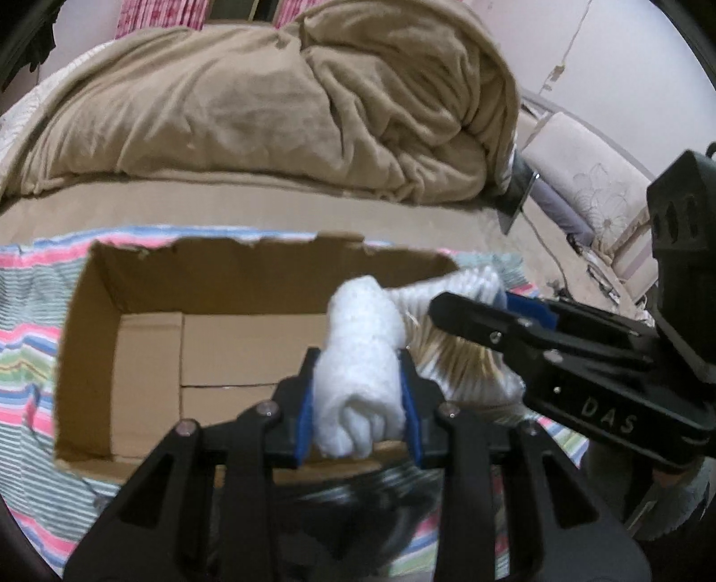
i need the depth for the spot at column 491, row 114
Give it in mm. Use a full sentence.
Along the camera's viewing axis, the spot at column 491, row 114 is 398 millimetres out.
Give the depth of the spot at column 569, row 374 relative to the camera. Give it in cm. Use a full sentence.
From the viewpoint of this photo, the spot at column 569, row 374 is 5.6 centimetres away.
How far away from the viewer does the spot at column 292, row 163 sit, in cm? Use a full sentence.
The spot at column 292, row 163 sits 34.9 centimetres from the camera.
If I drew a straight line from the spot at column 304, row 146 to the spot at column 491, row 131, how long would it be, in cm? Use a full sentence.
As the crow flies, the spot at column 304, row 146 to the spot at column 491, row 131 is 37.5 centimetres.
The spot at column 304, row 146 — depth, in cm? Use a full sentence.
The z-distance from the camera to the spot at column 304, row 146 is 33.2 centimetres.
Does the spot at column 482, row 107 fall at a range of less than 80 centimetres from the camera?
Yes
